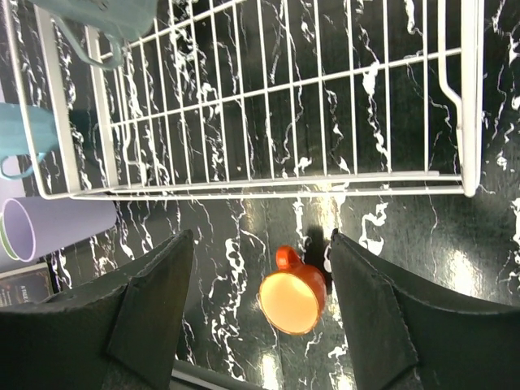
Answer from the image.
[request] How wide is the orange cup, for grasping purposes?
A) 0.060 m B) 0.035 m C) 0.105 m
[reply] A)
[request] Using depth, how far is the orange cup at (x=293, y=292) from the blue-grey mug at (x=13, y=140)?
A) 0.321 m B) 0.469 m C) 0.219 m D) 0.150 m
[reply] B)
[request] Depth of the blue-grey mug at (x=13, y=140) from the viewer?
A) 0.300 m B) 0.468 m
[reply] B)
